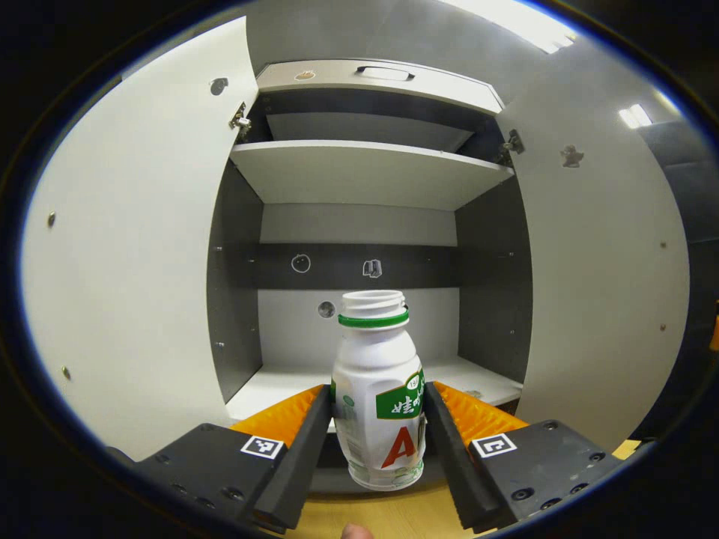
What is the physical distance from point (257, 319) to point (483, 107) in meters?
0.72

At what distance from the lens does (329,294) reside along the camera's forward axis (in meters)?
0.56

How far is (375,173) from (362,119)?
165 millimetres

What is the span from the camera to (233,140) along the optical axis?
0.27 meters

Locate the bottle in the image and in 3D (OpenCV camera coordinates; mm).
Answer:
(378,389), at (9, 72, 111)

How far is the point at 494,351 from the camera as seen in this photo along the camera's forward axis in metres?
0.41

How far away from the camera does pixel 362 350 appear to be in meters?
0.12

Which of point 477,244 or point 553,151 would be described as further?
point 477,244

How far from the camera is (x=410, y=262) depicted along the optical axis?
0.59 meters

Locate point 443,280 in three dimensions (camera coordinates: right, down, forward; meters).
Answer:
(0.219, 0.032, 0.595)

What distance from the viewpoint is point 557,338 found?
0.25m

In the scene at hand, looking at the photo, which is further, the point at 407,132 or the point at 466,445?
the point at 407,132

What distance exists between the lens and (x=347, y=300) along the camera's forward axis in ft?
0.43

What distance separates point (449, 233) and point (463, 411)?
1.925 ft

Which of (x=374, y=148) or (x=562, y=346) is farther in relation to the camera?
(x=374, y=148)

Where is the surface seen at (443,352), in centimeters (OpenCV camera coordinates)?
(21.8, 25.2, 57.1)

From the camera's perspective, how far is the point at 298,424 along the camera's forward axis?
0.304 feet

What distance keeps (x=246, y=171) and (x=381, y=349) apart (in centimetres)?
41.7
